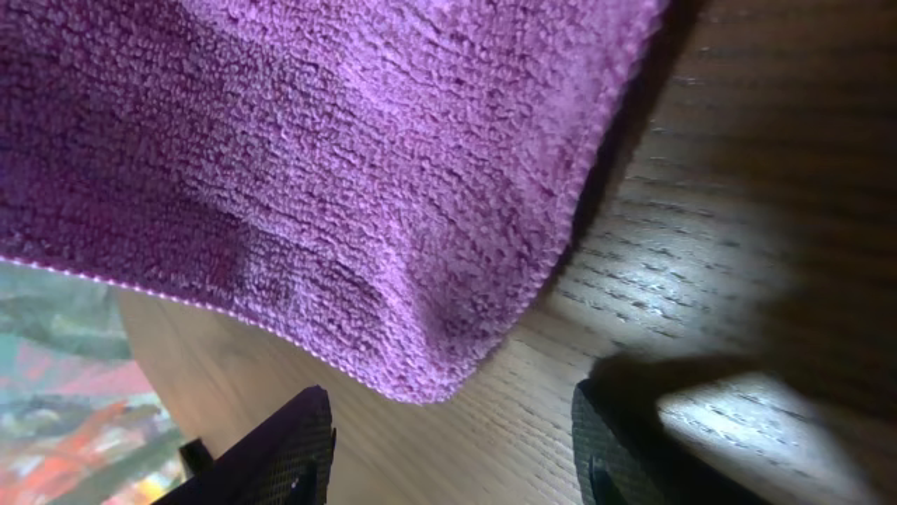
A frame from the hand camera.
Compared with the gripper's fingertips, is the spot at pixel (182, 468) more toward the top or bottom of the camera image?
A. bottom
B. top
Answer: A. bottom
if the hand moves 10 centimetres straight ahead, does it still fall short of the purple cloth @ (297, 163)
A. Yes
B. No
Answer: B. No
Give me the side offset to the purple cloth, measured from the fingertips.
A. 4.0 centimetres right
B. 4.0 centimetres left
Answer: B. 4.0 centimetres left
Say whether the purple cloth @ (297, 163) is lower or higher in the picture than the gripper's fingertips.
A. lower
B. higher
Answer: B. higher
